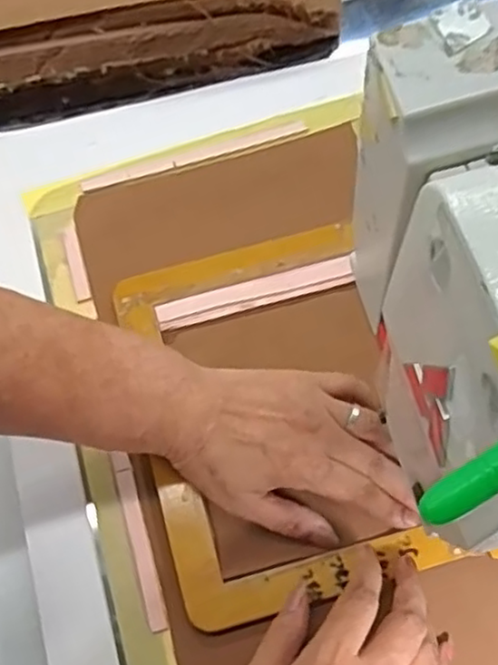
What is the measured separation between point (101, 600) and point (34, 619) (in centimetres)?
4.4

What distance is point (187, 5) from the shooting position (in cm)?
53.0

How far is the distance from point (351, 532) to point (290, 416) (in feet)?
0.265

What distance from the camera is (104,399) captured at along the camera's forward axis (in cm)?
35.3

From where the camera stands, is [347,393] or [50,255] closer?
[347,393]

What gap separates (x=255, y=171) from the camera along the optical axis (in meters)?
0.514

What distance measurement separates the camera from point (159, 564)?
39.0 centimetres

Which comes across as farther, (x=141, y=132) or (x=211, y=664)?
(x=141, y=132)

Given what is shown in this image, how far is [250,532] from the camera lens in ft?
1.287

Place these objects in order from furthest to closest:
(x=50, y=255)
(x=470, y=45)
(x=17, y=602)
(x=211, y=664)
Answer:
1. (x=50, y=255)
2. (x=17, y=602)
3. (x=211, y=664)
4. (x=470, y=45)

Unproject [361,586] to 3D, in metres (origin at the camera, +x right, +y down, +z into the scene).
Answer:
(0.058, 0.131, 0.324)

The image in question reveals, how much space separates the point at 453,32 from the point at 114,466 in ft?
0.998

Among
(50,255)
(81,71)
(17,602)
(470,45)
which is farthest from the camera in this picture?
(81,71)

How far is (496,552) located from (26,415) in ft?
0.881

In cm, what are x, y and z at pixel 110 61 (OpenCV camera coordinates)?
(-9.7, -18.9, 54.1)

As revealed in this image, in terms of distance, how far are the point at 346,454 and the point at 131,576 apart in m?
0.150

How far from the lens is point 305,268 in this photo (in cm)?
46.7

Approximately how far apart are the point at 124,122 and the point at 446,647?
17.16 inches

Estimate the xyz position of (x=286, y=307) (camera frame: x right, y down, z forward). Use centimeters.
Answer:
(2.6, -1.4, 46.1)

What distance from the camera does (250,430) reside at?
374 millimetres

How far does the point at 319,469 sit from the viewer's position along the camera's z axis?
1.203 feet

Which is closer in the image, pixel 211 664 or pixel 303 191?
pixel 211 664

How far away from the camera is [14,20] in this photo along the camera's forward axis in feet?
1.785
